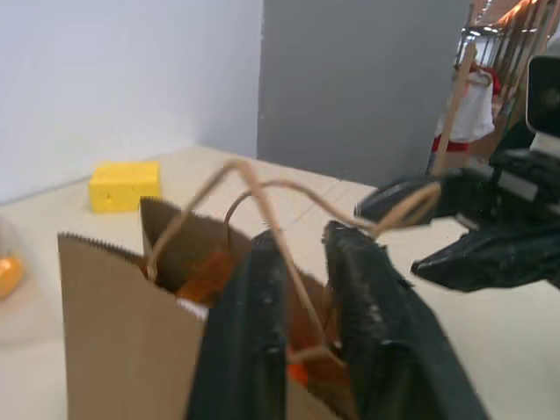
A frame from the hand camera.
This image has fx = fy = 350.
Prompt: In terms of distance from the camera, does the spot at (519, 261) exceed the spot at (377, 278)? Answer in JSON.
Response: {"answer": true}

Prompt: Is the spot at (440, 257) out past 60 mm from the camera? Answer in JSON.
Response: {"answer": true}

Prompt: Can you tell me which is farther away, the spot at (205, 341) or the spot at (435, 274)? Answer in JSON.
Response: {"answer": "spot at (435, 274)"}

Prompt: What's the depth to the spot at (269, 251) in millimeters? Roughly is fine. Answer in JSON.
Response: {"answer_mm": 84}

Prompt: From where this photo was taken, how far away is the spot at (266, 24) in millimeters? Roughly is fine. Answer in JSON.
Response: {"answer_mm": 987}

